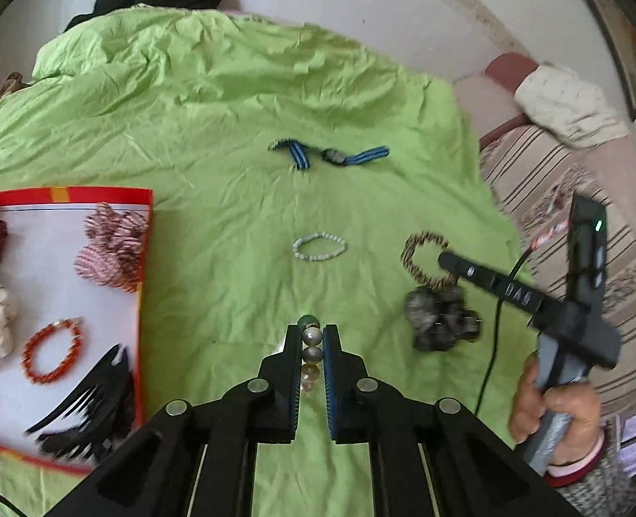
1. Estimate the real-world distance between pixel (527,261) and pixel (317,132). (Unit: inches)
21.5 in
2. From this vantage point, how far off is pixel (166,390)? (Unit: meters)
0.163 m
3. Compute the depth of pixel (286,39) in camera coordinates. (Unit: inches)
14.8 in
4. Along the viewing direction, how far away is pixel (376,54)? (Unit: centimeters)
47.0 cm
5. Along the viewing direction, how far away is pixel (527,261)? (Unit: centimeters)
48.2 cm
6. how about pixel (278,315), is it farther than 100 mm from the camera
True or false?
true
